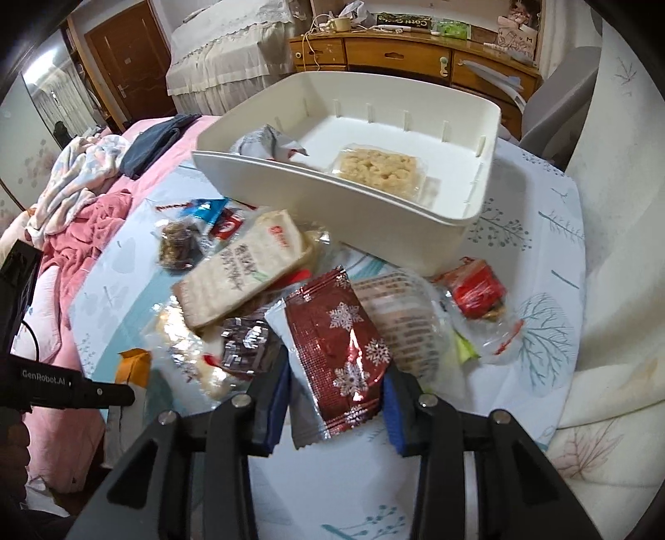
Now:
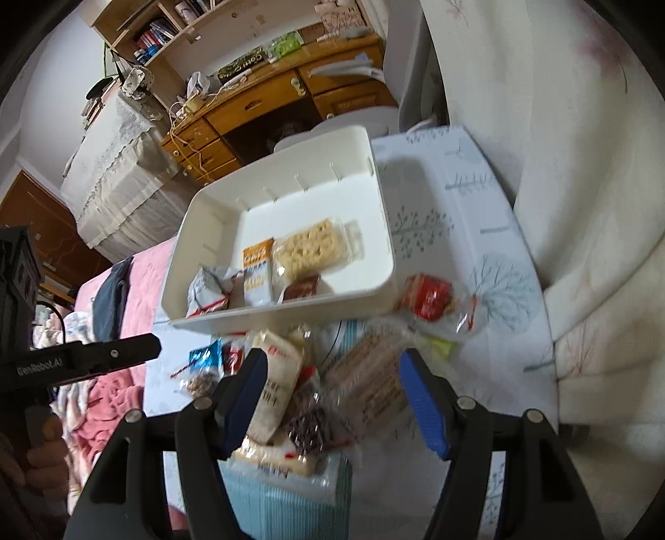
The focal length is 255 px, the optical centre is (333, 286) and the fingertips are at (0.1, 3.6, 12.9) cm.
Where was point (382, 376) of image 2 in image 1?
[386, 329]
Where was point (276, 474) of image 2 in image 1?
[181, 370]
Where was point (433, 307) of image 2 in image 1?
[478, 301]
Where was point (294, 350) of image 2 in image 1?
[300, 244]
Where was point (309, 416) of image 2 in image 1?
[261, 325]
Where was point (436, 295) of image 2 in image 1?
[488, 291]
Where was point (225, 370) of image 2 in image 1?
[211, 232]
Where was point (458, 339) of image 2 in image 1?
[481, 354]
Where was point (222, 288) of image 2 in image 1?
[274, 155]
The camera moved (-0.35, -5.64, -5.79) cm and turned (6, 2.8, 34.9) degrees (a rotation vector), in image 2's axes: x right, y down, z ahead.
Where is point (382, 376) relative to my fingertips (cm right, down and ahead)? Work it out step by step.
Same point in image 1: (386, 329)
Lens distortion: too large to triangulate
Depth ≈ 20.4 cm
Right of the camera ≈ 4.2 cm
Down from the camera ≈ 7.6 cm
From the fingertips = (right, down, depth) - fingertips = (4.2, 7.6, 20.4) - (0.1, 3.6, 12.9) = (4.1, 4.0, 7.5) cm
Between the fingers? no
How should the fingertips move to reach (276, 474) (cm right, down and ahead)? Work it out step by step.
Same point in image 1: (181, 370)
Lens distortion: too large to triangulate
Depth ≈ 22.0 cm
Right of the camera ≈ -6.3 cm
Down from the camera ≈ 20.9 cm
From the fingertips = (right, down, depth) - fingertips = (-6.3, 20.9, 22.0) - (0.1, 3.6, 12.9) = (-6.4, 17.3, 9.1) cm
Between the fingers? no
